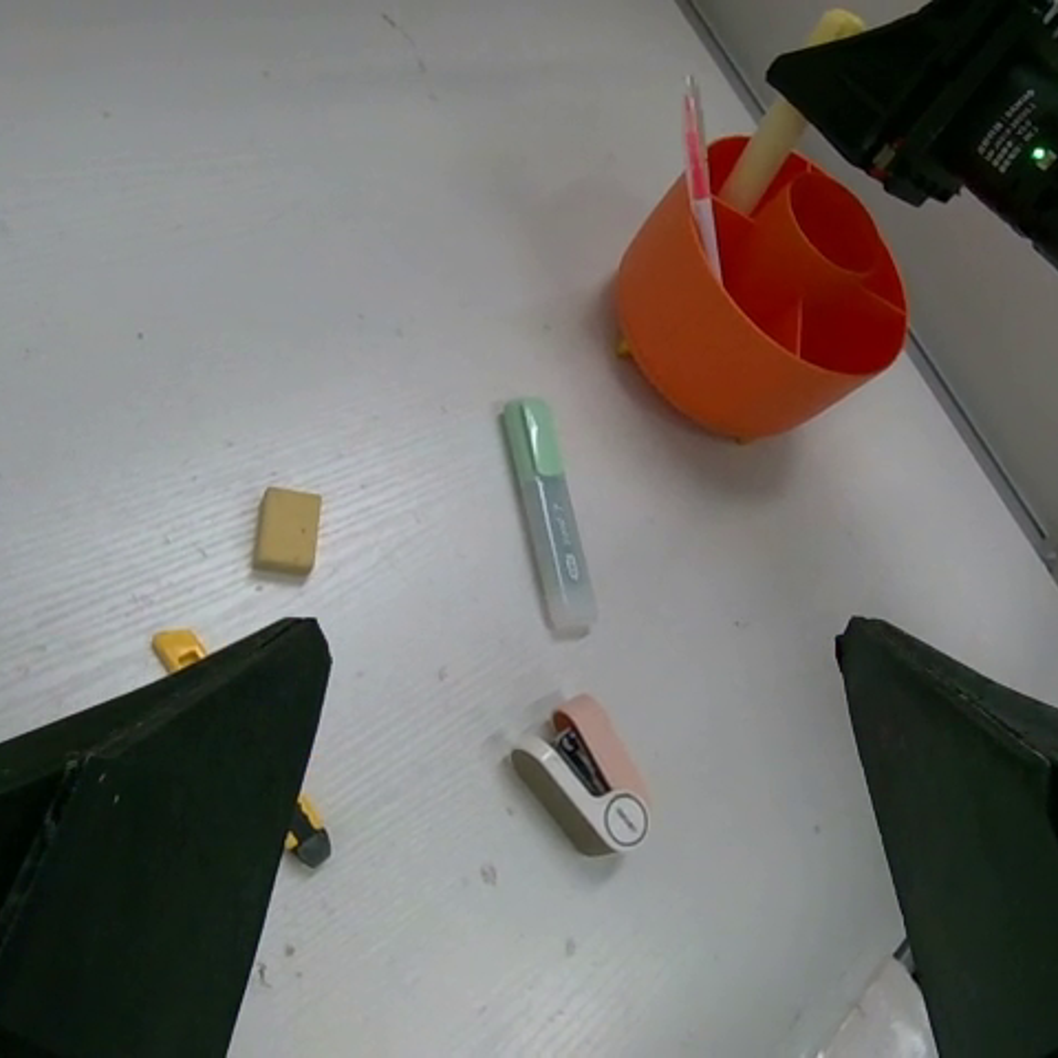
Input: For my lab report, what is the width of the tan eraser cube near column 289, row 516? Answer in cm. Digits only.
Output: 2.2
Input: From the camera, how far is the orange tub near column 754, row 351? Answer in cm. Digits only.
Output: 42.0
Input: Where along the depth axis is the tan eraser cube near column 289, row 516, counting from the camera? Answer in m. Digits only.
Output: 0.348
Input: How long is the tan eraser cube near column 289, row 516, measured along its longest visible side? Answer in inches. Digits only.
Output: 1.3
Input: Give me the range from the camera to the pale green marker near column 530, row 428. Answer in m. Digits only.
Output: 0.420
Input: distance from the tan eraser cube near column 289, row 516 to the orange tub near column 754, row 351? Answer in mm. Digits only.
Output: 227
